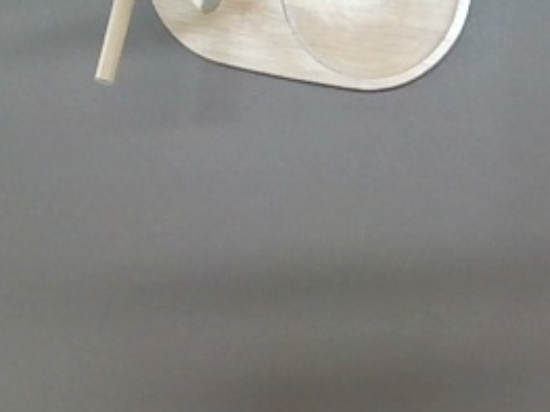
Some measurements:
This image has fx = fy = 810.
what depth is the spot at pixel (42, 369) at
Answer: 0.624 metres.
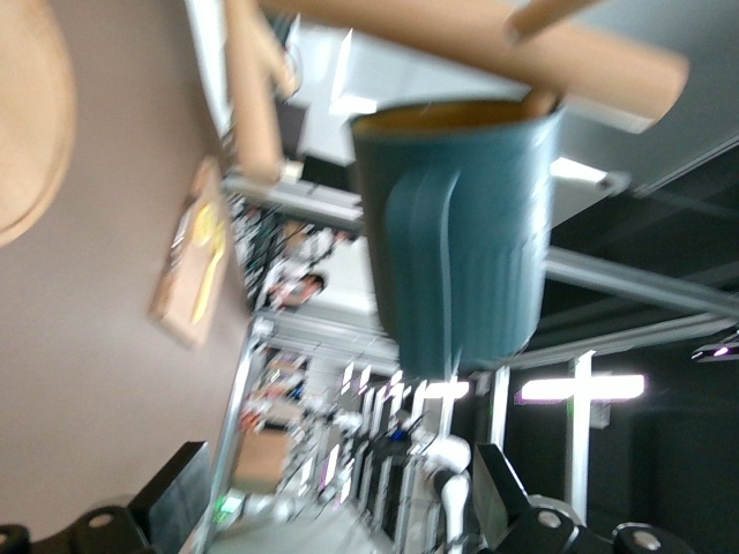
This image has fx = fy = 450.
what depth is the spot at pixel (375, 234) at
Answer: 0.177 metres.
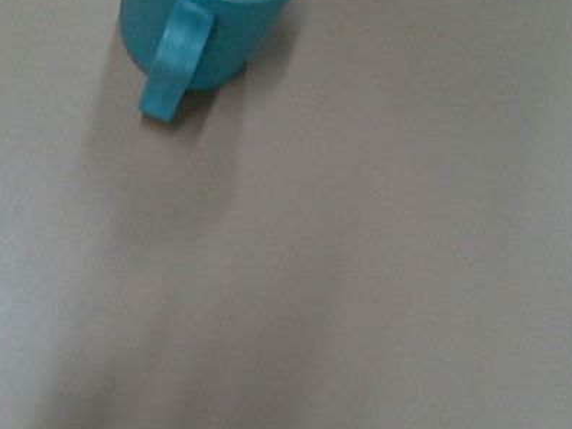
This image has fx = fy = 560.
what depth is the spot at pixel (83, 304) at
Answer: 0.270 metres.
